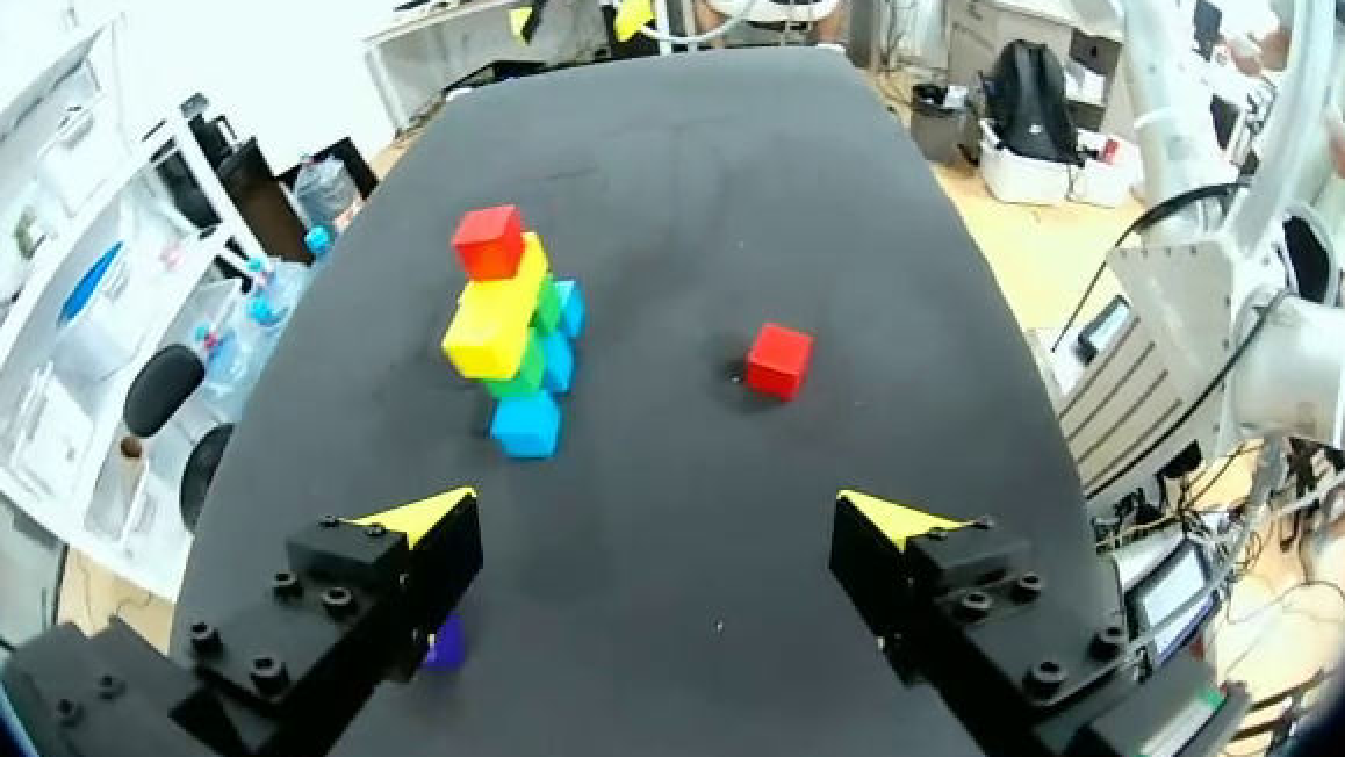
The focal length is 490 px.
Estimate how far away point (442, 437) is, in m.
0.310
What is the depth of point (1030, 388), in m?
0.263
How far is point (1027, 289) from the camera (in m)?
1.238
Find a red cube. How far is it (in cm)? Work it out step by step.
Pixel: (779, 356)
Edges: (767, 394), (789, 328)
Size in the image = sqrt((789 - 767)^2 + (394 - 328)^2) = 70 px
True size ≈ 4.3 cm
Depth = focal length * true size / size in the image = 490 * 4.3 / 70 = 30.1 cm
